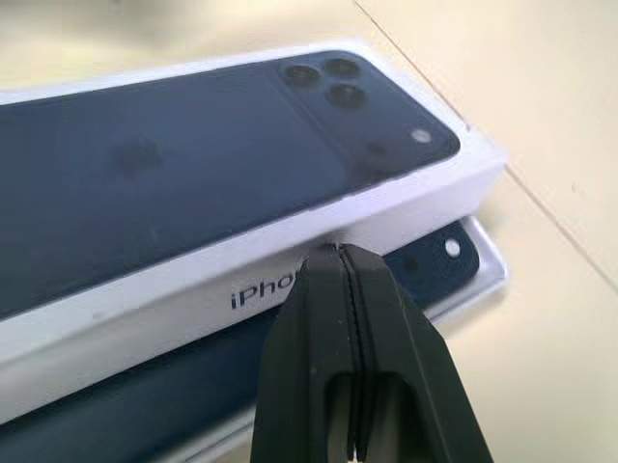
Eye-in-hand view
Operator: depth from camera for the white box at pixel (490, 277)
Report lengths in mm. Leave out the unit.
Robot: 147
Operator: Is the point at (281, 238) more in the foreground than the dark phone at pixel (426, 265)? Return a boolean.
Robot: true
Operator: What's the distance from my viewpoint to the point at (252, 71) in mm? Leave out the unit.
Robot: 149
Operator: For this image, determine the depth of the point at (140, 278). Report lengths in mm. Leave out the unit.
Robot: 85
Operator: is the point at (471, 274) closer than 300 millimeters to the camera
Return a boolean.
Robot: true
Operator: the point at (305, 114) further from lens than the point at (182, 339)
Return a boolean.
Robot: true
